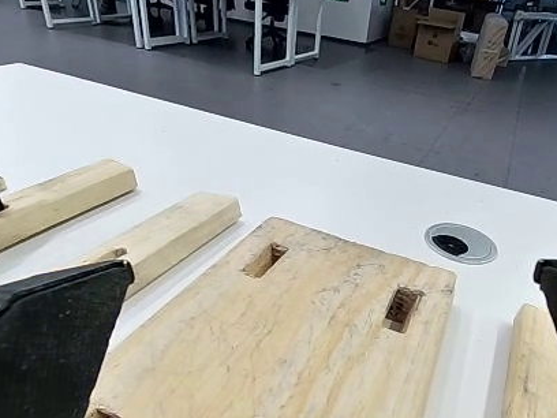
**Depth of the point at (103, 200) minus depth of the point at (365, 291)? Round it. Answer in a sentence.**
Compared with the point at (365, 291), the point at (103, 200) is farther from the lens by 5 in.

**need distance the point at (365, 291) to the point at (103, 200)
Round it. Answer in a sentence.**
Between the point at (365, 291) and the point at (103, 200), the distance is 9 in.

**Depth estimate for the point at (146, 336), please. Round it. Answer in a sentence.**
The point at (146, 336) lies at roughly 8 in from the camera.

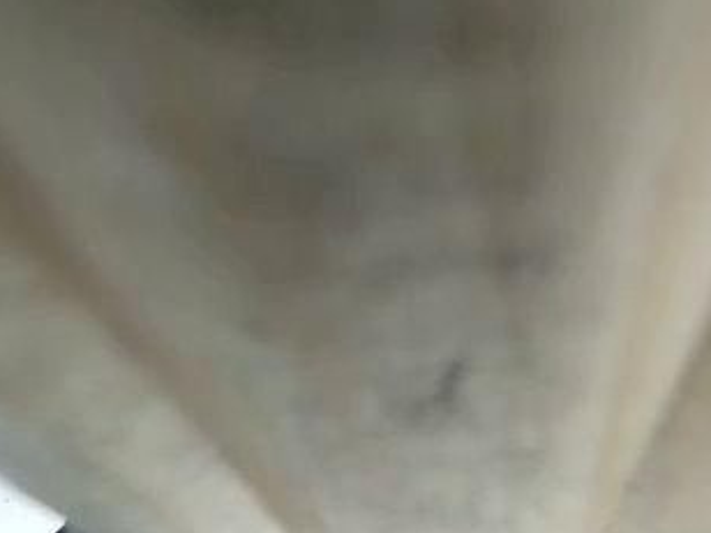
**Depth estimate for the point at (559, 497), please. Round it. Answer in a sentence.**
The point at (559, 497) lies at roughly 2 in from the camera.

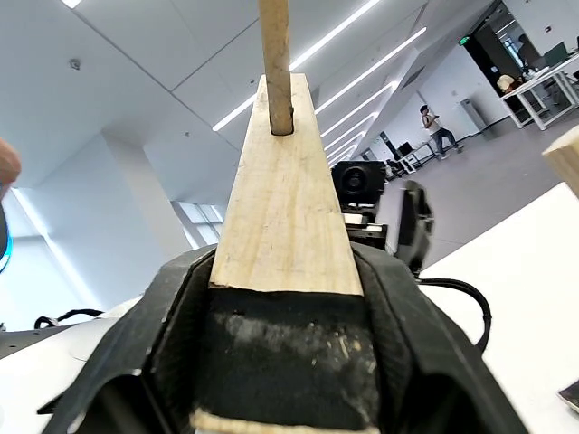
**Depth estimate for the point at (243, 342), please. Round it. Answer in a sentence.**
The point at (243, 342) lies at roughly 3 in from the camera.

